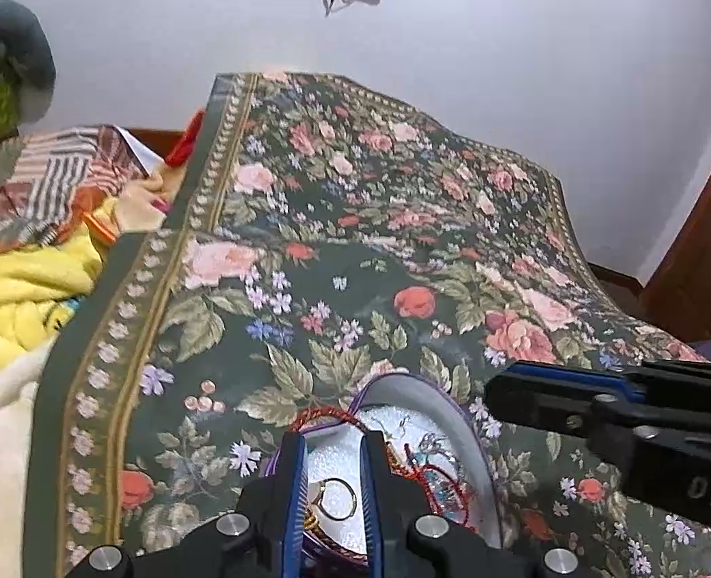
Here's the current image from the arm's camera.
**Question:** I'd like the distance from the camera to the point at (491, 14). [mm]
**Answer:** Somewhere near 1218 millimetres.

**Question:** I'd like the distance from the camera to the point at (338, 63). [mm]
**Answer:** Somewhere near 1301 millimetres.

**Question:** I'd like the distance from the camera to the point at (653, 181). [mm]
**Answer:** Somewhere near 1709 millimetres.

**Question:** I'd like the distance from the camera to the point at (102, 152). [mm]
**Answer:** Somewhere near 742 millimetres.

